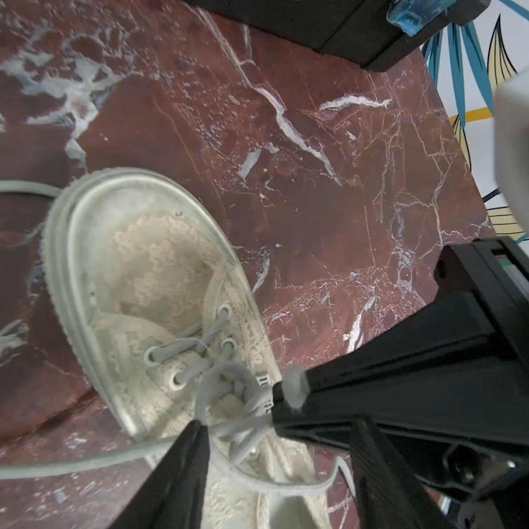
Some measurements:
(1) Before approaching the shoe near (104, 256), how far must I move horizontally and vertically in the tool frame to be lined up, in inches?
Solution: Go 3.1 in to the left and 1.2 in up.
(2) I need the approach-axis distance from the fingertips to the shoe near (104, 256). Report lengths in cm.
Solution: Close to 5.9 cm.
